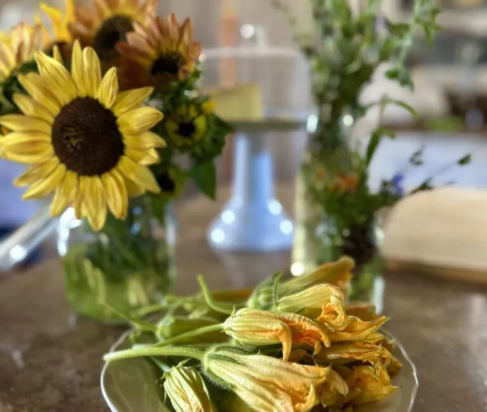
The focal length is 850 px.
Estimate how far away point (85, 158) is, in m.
0.785
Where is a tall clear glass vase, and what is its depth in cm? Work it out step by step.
Location: (334, 233)
Endpoints: (302, 158), (379, 310)
Span in the image = √((379 - 302)² + (310 - 158)²) = 170 px
True span ≈ 19.6 cm
Depth = focal length × true span / span in the image = 850 × 19.6 / 170 = 98.0 cm
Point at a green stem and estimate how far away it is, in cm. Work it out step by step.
Location: (153, 353)
Endpoints: (103, 356), (202, 352)
Span in the image = √((202 - 103)² + (356 - 352)²) = 99 px
True span ≈ 8.8 cm
Depth = focal length × true span / span in the image = 850 × 8.8 / 99 = 75.6 cm
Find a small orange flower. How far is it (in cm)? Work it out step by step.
Location: (275, 330)
Endpoints: (225, 323), (327, 337)
Span in the image = √((327 - 225)² + (337 - 323)²) = 103 px
True span ≈ 8.4 cm
Depth = focal length × true span / span in the image = 850 × 8.4 / 103 = 69.3 cm
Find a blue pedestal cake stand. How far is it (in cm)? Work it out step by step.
Location: (254, 195)
Endpoints: (247, 250), (263, 120)
Span in the image = √((263 - 247)² + (250 - 120)²) = 131 px
True span ≈ 18.8 cm
Depth = focal length × true span / span in the image = 850 × 18.8 / 131 = 122.0 cm
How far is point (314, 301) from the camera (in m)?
0.717
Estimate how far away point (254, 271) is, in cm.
111.5
